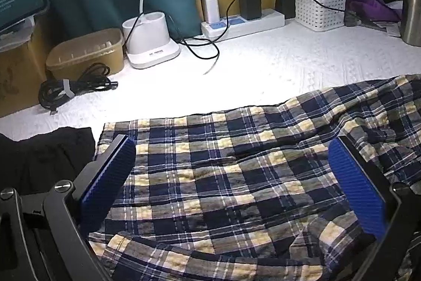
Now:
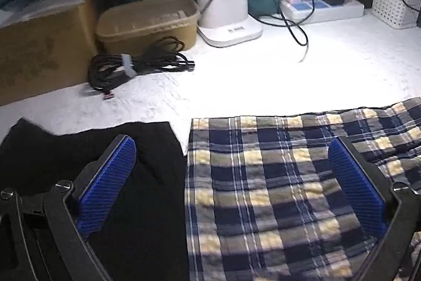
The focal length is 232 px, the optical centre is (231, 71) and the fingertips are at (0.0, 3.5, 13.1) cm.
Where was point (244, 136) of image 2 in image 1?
[139, 134]
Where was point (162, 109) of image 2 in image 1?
[88, 119]
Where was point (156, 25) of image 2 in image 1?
[88, 54]
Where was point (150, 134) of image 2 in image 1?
[73, 135]
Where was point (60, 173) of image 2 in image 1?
[24, 171]
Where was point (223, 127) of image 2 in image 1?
[124, 128]
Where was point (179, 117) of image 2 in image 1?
[98, 123]
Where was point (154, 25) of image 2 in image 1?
[87, 54]
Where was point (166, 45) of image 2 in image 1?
[95, 69]
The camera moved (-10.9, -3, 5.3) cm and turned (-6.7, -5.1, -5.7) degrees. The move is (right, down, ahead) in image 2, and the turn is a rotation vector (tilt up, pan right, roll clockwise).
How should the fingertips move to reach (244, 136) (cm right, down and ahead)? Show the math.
Match in image 1: (139, 134)
Lens distortion: too large to triangulate
Depth ≈ 23.2 cm
Right of the camera = (x − centre x) × depth ÷ focal length = (244 − 231) × 23.2 ÷ 232 = 1.3 cm
Down from the camera = (y − centre y) × depth ÷ focal length = (136 − 71) × 23.2 ÷ 232 = 6.5 cm
From the fingertips = (right, down, depth) − fingertips = (1.3, 6.5, 23.2) − (0.0, 3.5, 13.1) = (1.3, 3.0, 10.1) cm
Between the fingers? no
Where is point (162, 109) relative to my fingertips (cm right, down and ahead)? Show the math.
Match in image 1: (88, 119)
Lens distortion: too large to triangulate
Depth ≈ 26.4 cm
Right of the camera ≈ -8.2 cm
Down from the camera ≈ 4.5 cm
From the fingertips = (right, down, depth) − fingertips = (-8.2, 4.5, 26.4) − (0.0, 3.5, 13.1) = (-8.2, 1.0, 13.3) cm
Between the fingers? no
